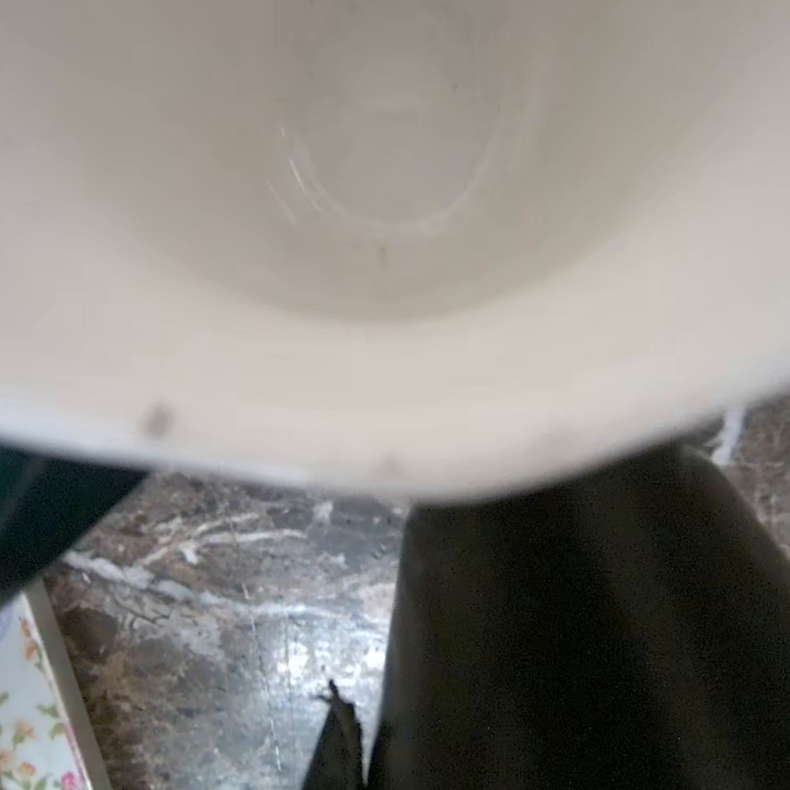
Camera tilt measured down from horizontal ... 80°
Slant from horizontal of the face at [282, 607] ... 0°
